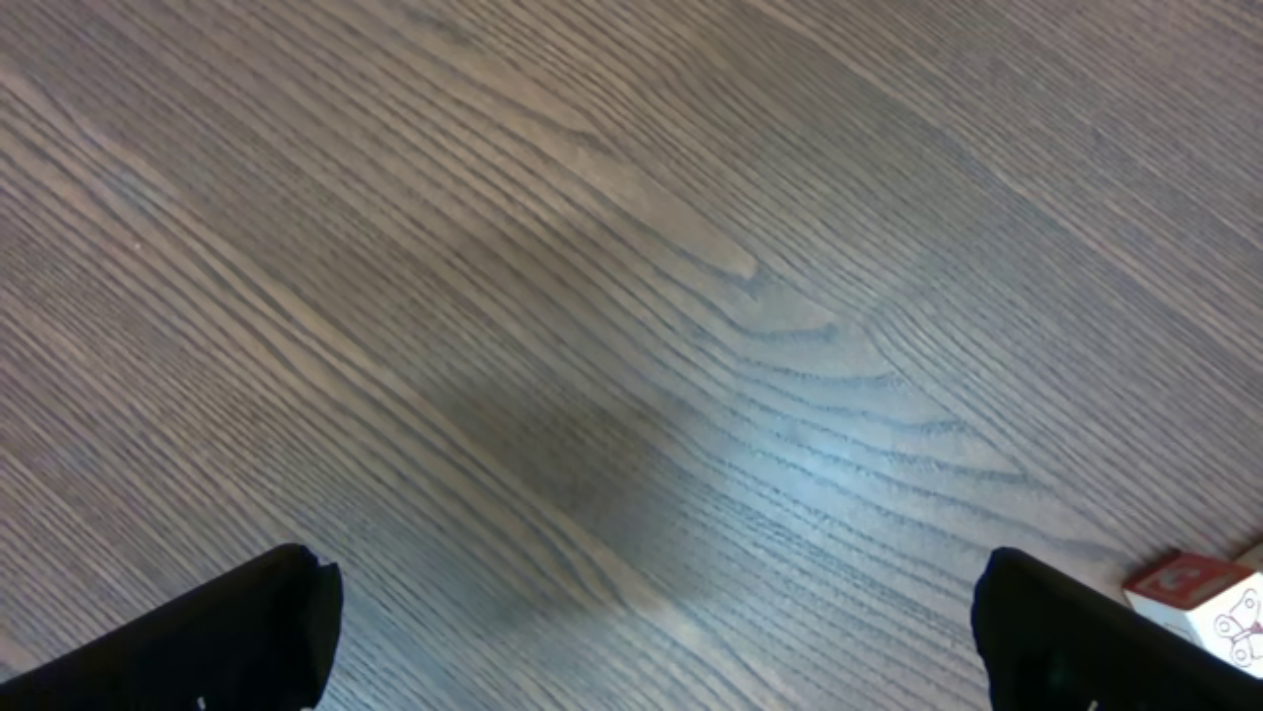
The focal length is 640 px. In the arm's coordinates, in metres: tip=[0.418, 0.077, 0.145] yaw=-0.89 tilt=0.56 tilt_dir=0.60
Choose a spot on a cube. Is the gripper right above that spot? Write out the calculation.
Cube: at (1194, 593)
Where the gripper would land: (613, 483)
Offset right in the picture: about 0.206 m
Offset up in the picture: about -0.035 m
Picture right, in the arm's axes = (cos(yaw), sin(yaw)) = (cos(-0.89), sin(-0.89)) = (0.629, -0.777)
Picture up, in the arm's axes = (-sin(yaw), cos(yaw)) = (0.777, 0.629)
Move = offset right * picture right + offset up * picture up = 0.206 * (0.629, -0.777) + (-0.035) * (0.777, 0.629) = (0.102, -0.182) m
Goal = tip + move = (0.418, 0.077) + (0.102, -0.182) = (0.520, -0.105) m
Length of the move = sqrt(0.102^2 + (-0.182)^2) = 0.209 m
Lined up (within 0.02 m)? 0.209 >= 0.02, so no
